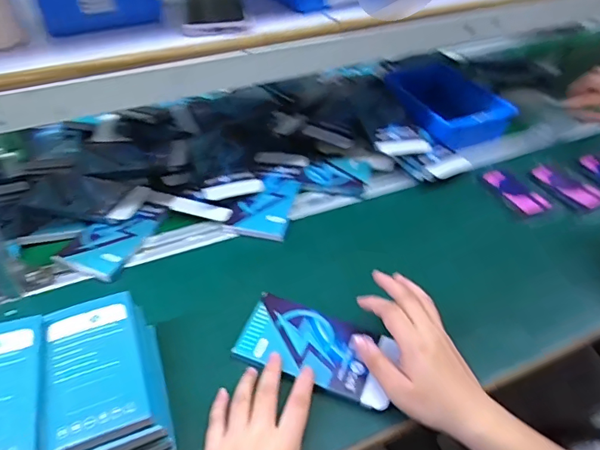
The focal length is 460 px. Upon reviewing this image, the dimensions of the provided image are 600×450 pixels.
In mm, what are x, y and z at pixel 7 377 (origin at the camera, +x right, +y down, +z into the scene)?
(-227, 118, 359)

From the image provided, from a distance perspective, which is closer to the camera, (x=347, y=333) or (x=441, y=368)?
(x=441, y=368)

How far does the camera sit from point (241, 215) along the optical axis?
0.59m

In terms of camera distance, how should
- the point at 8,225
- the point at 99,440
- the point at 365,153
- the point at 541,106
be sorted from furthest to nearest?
the point at 541,106
the point at 365,153
the point at 8,225
the point at 99,440

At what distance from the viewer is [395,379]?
40.3 centimetres

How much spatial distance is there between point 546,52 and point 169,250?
3.872ft

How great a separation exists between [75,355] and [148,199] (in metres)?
0.27

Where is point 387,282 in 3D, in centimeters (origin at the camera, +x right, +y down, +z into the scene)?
(8.8, 5.8, 46.4)

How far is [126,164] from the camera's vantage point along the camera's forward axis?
638 mm

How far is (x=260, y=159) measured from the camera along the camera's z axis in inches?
26.14

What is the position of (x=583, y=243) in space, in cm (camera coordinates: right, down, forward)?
(35.4, 2.3, 57.7)

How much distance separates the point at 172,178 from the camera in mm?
636

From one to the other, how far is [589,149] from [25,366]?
76.2cm

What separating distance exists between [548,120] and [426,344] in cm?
53.0

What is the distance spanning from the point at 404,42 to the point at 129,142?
0.55 meters

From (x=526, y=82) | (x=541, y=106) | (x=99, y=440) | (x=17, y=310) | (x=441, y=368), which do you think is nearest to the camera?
(x=99, y=440)

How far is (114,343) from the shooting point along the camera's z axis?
39.2 cm

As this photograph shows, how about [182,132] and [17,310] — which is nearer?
[17,310]

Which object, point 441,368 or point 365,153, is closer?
point 441,368

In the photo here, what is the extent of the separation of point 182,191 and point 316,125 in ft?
0.74

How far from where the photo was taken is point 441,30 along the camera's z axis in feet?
2.76

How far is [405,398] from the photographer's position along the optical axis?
1.303 ft

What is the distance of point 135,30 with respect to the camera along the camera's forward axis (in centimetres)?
51.5
